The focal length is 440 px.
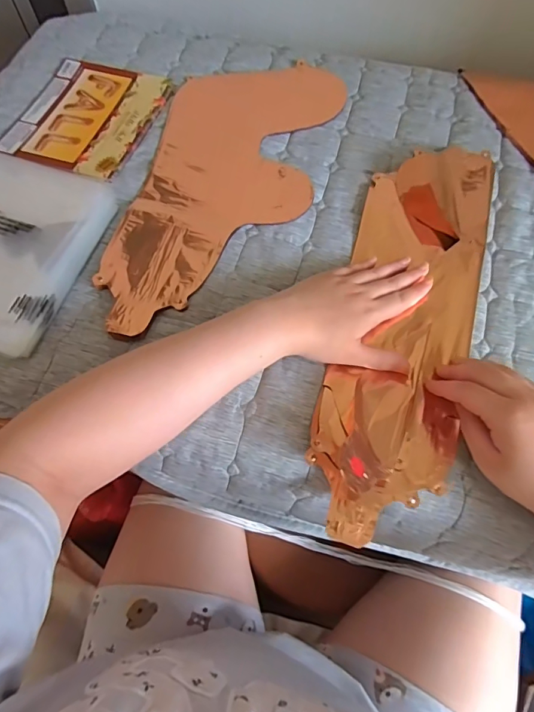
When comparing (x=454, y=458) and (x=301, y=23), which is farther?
(x=301, y=23)

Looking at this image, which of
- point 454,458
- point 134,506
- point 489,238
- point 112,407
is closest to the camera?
point 112,407

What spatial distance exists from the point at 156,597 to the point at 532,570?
1.280 ft

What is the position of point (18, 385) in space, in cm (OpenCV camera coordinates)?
(-23.5, 2.8, 41.3)

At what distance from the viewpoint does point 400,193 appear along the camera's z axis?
49.5 cm

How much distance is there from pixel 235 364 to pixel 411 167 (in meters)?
0.335

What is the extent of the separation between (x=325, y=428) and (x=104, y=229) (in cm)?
32.8

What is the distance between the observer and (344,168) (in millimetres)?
528

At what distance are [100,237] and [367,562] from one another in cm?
53.0

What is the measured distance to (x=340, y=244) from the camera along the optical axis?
0.479 m

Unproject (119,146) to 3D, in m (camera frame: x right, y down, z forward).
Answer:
(-0.185, -0.263, 0.540)

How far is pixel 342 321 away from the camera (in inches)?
15.78

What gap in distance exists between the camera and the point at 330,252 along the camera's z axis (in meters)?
0.475

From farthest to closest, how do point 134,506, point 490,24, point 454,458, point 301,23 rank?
point 301,23 > point 490,24 > point 134,506 > point 454,458

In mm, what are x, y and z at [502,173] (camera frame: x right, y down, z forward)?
(282, -220, 518)

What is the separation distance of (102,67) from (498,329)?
0.624 metres

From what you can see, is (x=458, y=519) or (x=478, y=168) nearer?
(x=458, y=519)

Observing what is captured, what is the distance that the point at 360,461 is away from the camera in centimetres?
35.6

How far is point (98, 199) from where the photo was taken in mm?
477

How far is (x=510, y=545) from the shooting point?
1.217ft

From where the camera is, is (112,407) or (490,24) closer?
(112,407)

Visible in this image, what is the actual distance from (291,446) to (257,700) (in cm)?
17.7

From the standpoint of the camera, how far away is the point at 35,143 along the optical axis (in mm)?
544
